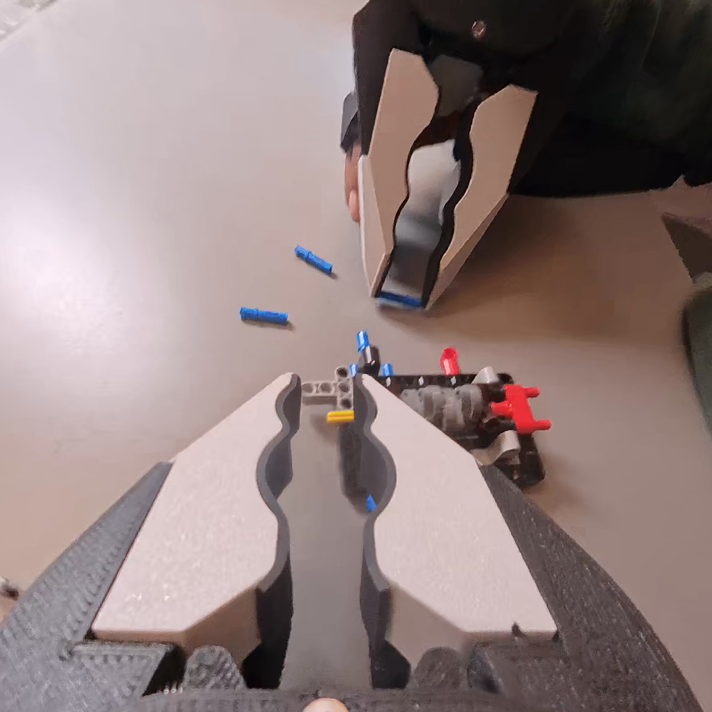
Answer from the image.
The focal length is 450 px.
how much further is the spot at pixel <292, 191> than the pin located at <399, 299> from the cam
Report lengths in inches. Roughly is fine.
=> 2 inches.
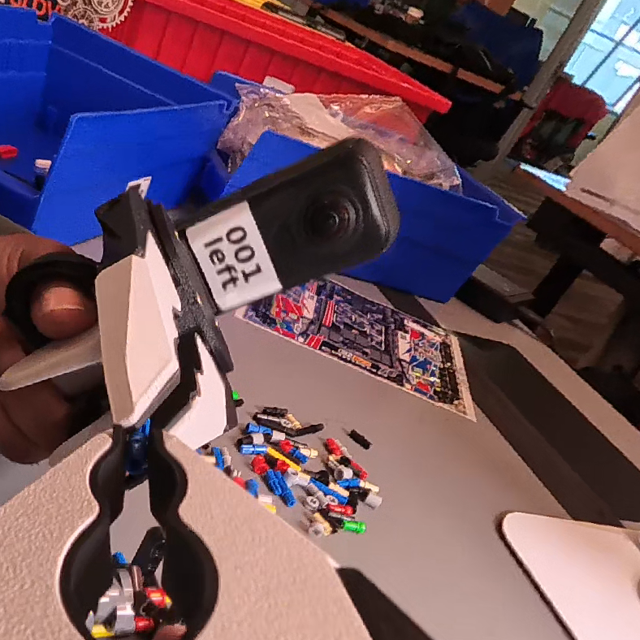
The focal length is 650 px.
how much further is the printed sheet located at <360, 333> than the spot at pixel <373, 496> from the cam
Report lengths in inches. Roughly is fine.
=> 9 inches.
